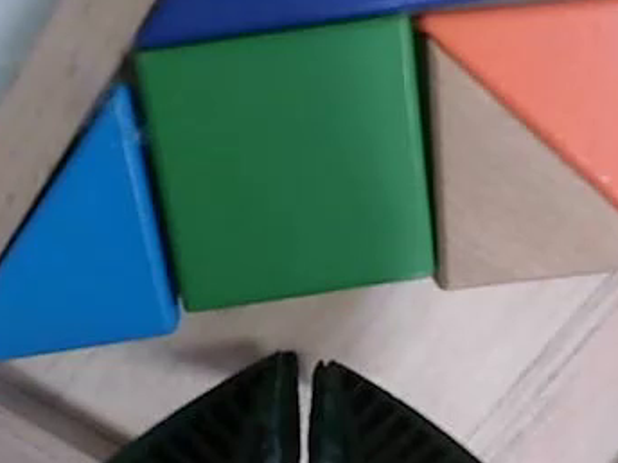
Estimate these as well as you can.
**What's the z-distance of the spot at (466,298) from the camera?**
126 millimeters

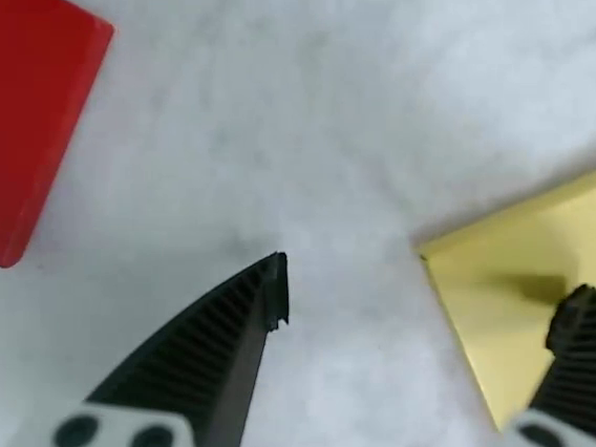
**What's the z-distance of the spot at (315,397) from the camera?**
135 millimeters

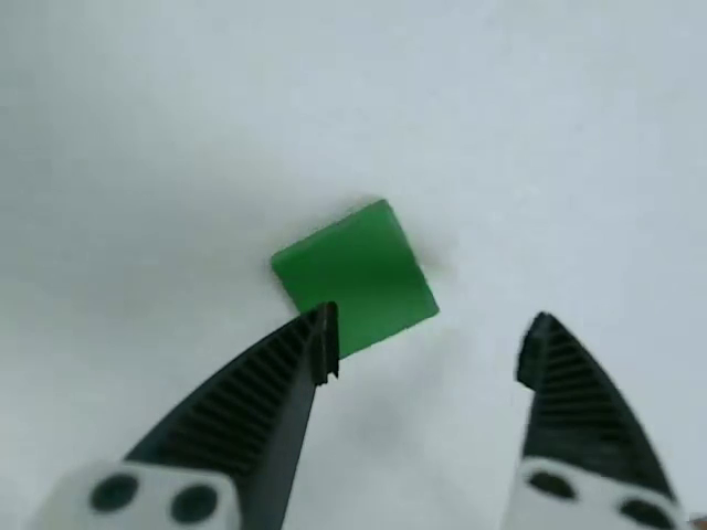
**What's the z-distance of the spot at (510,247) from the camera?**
156 millimeters

